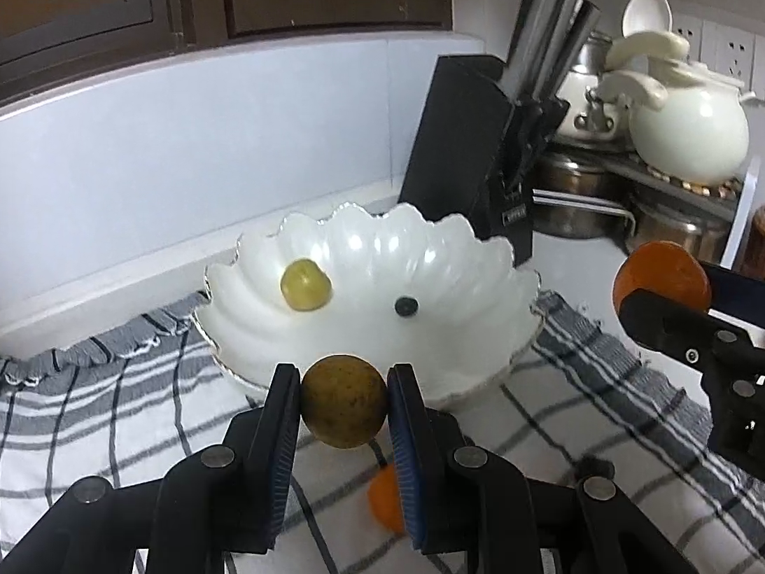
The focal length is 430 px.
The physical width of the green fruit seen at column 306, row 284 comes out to 46 millimeters.
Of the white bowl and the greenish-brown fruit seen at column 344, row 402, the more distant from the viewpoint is the white bowl.
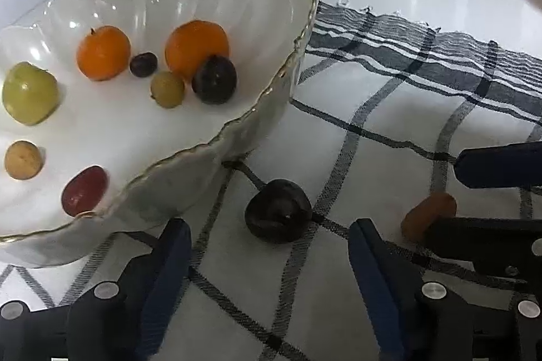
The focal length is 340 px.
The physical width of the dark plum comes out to 27 millimeters.
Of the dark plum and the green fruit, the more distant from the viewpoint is the green fruit.
